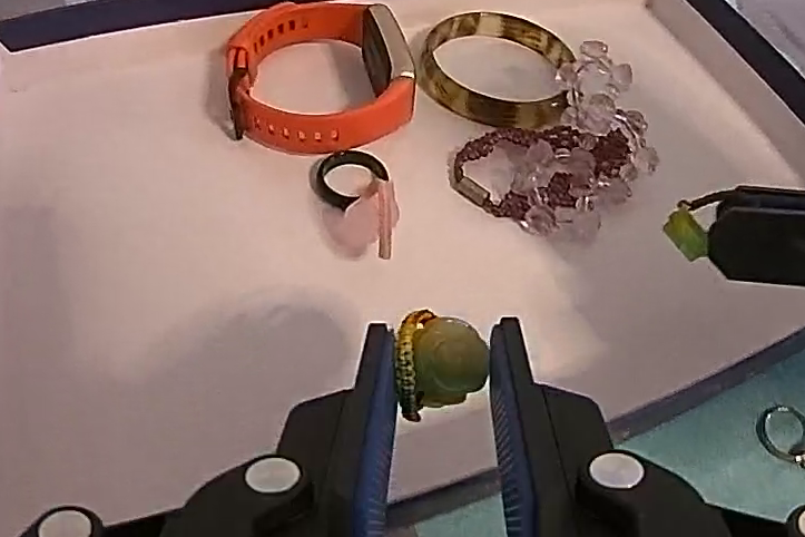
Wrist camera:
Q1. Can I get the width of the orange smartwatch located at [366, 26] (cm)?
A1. 6.0 centimeters

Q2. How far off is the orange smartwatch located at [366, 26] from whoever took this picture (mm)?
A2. 238 millimeters

